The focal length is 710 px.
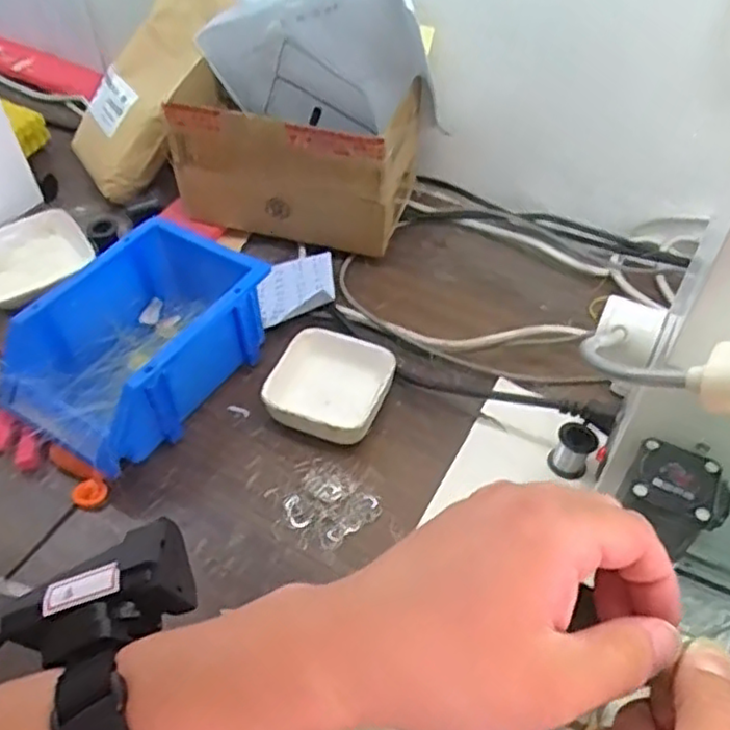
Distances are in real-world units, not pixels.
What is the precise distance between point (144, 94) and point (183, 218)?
5.46 inches

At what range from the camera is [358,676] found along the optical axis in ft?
0.770

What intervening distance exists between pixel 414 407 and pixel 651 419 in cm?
20.0

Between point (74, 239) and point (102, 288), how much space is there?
18.2 centimetres

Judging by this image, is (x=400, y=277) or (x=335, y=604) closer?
(x=335, y=604)

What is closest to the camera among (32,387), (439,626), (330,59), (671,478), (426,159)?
(439,626)

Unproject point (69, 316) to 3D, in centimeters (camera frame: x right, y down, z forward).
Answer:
(-22.4, -3.7, 53.7)

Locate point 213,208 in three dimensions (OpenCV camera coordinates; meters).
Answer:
(-0.141, -0.146, 0.662)

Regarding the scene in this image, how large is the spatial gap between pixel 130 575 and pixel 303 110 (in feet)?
1.653

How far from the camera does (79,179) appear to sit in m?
0.793

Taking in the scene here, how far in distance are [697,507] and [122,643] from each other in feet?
0.919

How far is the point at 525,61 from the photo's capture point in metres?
0.619

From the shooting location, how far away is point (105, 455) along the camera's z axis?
0.468m

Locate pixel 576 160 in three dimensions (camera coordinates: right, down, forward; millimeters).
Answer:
(194, -188, 651)

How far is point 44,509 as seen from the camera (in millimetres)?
487

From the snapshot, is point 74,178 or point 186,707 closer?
point 186,707

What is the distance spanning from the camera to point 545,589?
0.786ft

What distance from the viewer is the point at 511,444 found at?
1.703ft

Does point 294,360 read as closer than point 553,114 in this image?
Yes

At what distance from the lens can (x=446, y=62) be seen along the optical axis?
632 millimetres

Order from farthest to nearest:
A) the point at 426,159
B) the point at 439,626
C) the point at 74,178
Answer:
1. the point at 74,178
2. the point at 426,159
3. the point at 439,626

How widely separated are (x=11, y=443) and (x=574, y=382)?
434mm

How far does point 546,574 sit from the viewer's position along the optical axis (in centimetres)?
24.0
